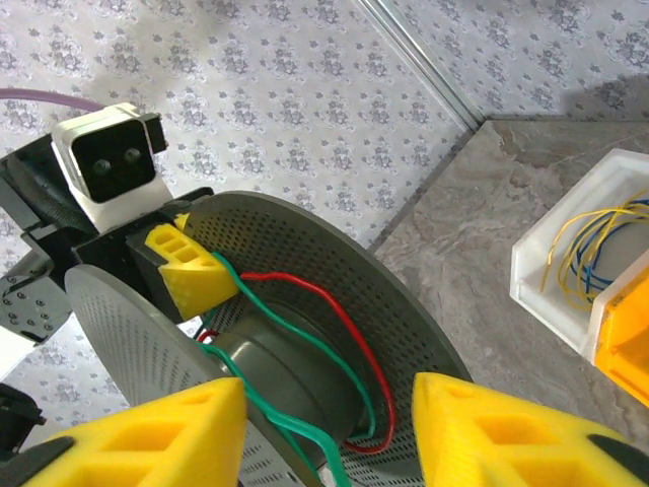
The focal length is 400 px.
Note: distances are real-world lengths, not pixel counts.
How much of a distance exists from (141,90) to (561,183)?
0.661 metres

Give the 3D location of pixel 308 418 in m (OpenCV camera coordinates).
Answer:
(-0.007, 0.072, 0.163)

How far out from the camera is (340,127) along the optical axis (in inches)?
30.04

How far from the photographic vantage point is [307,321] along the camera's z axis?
0.178m

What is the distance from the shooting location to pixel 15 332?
319 mm

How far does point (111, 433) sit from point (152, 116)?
212mm

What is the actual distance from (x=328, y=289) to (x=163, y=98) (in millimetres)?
634

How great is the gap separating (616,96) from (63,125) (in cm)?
61.3

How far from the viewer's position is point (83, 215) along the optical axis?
0.923 feet

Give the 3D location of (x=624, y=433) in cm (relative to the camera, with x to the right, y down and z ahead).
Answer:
(24.7, 15.7, 32.5)

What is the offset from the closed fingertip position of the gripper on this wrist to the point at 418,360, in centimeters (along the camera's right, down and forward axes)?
(3.3, 0.8, 5.3)

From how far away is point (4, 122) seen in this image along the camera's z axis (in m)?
0.615

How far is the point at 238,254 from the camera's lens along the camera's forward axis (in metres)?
0.195

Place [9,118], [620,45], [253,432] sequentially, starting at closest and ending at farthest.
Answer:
[253,432] < [620,45] < [9,118]

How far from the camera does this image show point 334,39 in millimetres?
711

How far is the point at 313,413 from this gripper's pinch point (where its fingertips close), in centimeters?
7.9

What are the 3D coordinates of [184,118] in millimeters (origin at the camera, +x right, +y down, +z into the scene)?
(-246, -218, 684)

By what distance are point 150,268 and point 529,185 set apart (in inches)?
21.56

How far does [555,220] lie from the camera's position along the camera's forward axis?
414mm

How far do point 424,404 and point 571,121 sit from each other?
0.681 m

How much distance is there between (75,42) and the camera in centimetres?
61.1

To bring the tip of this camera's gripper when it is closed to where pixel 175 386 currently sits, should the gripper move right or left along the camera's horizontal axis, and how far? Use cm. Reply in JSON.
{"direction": "left", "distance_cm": 5.1}

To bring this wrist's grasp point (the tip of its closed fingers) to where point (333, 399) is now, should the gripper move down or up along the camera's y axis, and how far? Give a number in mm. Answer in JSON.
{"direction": "down", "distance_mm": 31}

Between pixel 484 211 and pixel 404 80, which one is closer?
pixel 484 211

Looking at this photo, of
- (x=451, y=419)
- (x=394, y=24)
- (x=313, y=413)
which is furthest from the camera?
(x=394, y=24)

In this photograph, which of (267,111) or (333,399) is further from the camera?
(267,111)

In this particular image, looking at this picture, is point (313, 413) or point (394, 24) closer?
point (313, 413)
